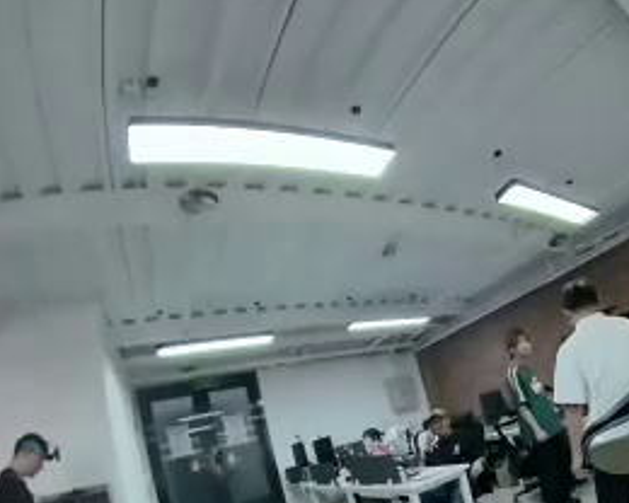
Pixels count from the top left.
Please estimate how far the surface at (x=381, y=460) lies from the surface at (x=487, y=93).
2.71 meters.

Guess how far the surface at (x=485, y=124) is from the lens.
2.39 meters.

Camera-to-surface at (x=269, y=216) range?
2.65 meters.

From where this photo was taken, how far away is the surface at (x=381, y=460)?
2.50 meters.

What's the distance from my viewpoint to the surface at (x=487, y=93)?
2.15 meters.

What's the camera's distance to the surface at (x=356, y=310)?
4.79 meters.

